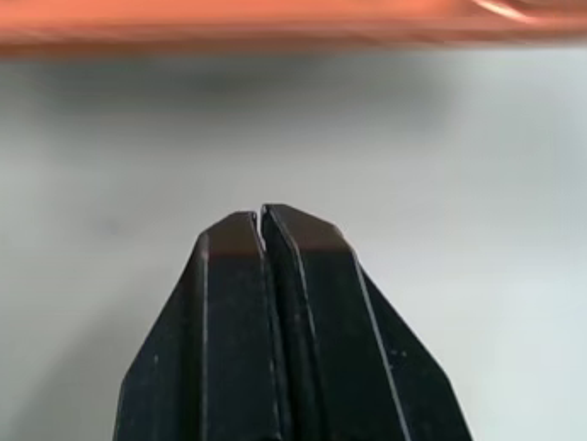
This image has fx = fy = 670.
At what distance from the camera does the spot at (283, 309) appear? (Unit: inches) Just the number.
3
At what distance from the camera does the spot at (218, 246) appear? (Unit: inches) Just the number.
3
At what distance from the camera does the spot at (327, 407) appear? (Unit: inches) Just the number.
2
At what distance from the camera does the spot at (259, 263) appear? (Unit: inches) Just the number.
3
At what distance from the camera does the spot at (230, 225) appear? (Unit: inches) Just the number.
3
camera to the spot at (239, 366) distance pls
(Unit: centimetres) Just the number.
6
